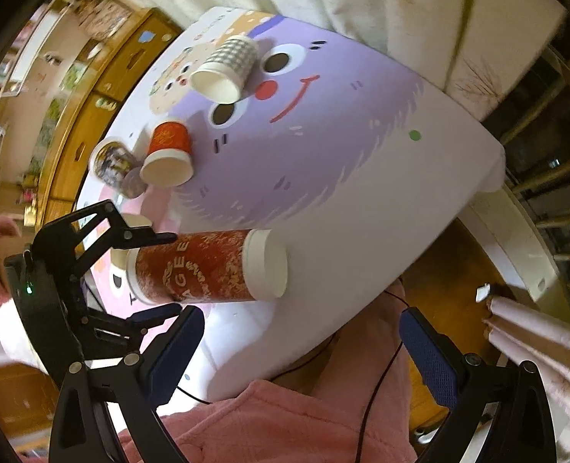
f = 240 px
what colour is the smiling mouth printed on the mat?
red
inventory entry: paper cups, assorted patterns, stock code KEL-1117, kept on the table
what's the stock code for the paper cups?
KEL-1117
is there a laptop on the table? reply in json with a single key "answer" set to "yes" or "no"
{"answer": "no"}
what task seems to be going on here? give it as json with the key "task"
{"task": "picking up and moving cups on a table with a gripper"}
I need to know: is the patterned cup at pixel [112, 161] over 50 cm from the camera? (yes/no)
no
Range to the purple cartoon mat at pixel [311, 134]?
About 26.6 cm from the camera.
